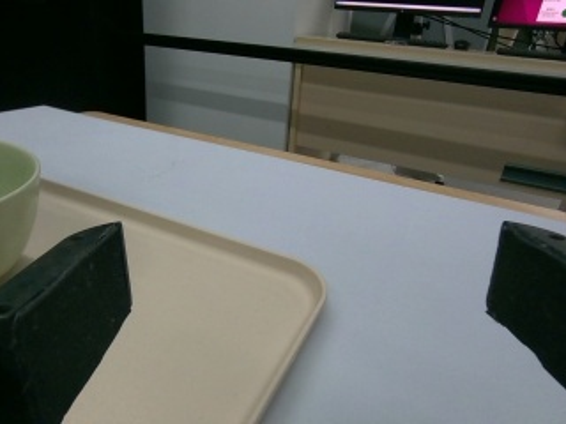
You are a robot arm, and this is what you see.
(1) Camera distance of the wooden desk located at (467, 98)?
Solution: Approx. 47.8 in.
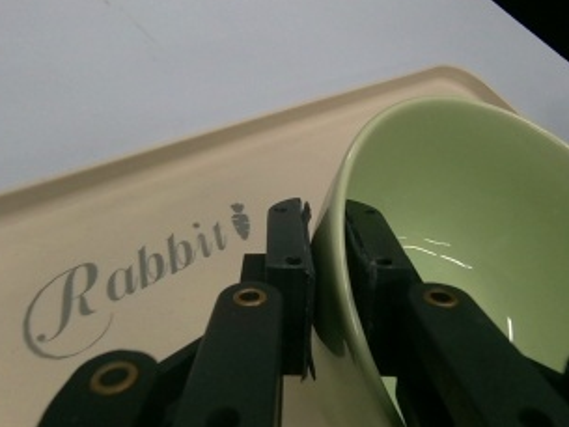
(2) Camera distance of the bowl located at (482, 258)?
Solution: Approx. 5.9 in.
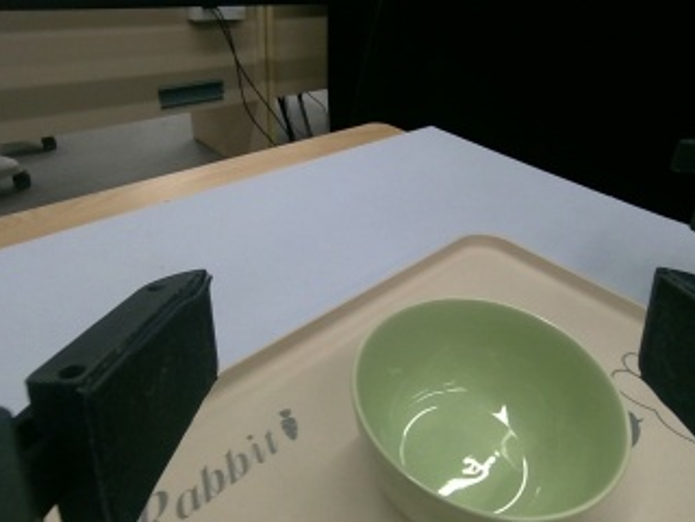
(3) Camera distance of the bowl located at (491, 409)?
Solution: Approx. 10.1 in.
